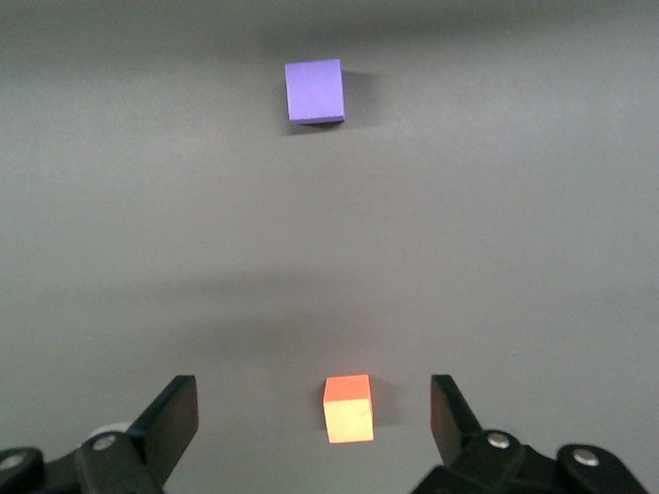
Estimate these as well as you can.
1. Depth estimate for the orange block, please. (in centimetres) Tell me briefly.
Along the camera's viewing axis, the orange block is 53 centimeters out.
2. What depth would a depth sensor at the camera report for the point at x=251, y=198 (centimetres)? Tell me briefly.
The point at x=251, y=198 lies at roughly 53 centimeters from the camera.
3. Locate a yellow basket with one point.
This image doesn't seem to have a yellow basket in it.
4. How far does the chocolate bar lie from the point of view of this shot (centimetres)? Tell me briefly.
I don't see any chocolate bar in this image.
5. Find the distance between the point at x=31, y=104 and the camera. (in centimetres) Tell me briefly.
The distance from the camera to the point at x=31, y=104 is 52 centimeters.
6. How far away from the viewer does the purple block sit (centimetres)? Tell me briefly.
Measured from the camera, the purple block is 45 centimeters away.
